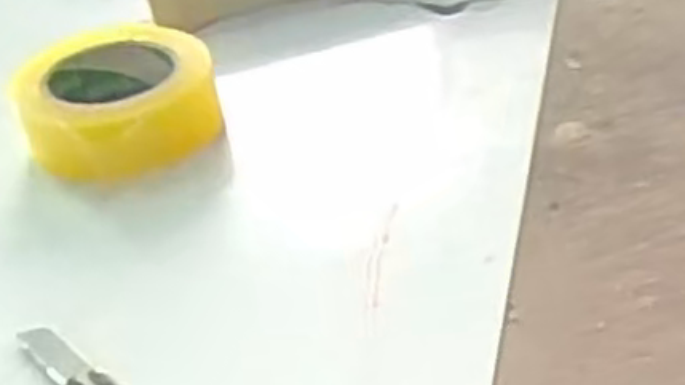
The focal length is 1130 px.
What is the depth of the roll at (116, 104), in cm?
70.6
